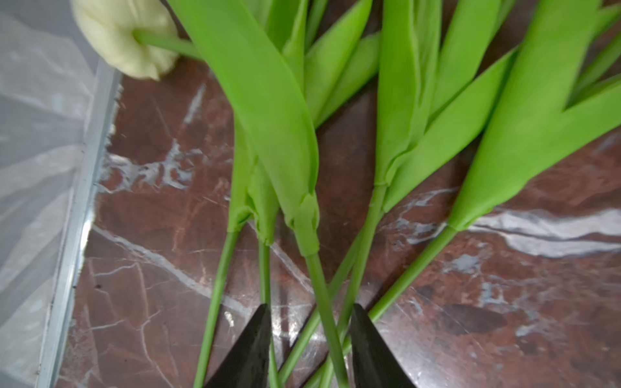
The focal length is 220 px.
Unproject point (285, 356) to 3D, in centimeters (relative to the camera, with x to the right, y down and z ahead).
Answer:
(-1.3, 8.3, 11.7)

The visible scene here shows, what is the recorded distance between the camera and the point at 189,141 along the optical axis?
11.5 centimetres

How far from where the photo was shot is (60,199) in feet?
0.595

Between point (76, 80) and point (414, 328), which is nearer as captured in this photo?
point (414, 328)

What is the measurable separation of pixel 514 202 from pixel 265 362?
123 mm

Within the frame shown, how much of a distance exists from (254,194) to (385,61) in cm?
6.8

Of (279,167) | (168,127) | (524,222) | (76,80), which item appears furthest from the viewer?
(76,80)

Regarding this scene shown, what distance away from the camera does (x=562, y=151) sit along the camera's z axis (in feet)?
0.263

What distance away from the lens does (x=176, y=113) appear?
0.115 metres

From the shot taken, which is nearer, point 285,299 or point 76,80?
point 285,299

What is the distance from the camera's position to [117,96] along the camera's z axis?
11.9 centimetres

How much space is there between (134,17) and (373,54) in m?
0.096

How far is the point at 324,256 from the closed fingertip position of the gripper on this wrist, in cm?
2.7

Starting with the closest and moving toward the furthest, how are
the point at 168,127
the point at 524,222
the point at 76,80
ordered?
the point at 524,222
the point at 168,127
the point at 76,80

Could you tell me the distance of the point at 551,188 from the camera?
3.64 inches

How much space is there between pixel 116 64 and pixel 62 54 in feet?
0.389

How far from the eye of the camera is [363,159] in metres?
0.102

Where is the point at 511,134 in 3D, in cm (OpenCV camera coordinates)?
(7.5, -2.0, 8.0)

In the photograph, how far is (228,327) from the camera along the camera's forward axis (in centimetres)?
12.1

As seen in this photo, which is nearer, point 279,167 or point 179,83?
point 279,167

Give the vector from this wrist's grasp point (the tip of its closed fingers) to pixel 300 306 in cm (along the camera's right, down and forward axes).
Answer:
(-0.4, 0.4, 1.9)

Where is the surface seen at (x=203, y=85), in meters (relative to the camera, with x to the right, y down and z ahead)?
(-0.054, -0.052, 0.111)

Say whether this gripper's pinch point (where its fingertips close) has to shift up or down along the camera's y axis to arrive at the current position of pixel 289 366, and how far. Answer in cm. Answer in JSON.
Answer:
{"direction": "down", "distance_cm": 3.5}

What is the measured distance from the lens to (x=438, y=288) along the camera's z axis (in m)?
0.103

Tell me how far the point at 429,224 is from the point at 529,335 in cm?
6.5

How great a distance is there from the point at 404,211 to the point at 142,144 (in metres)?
0.142

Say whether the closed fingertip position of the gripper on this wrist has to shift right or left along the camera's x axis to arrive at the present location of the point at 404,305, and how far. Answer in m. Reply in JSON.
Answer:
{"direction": "right", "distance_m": 0.047}
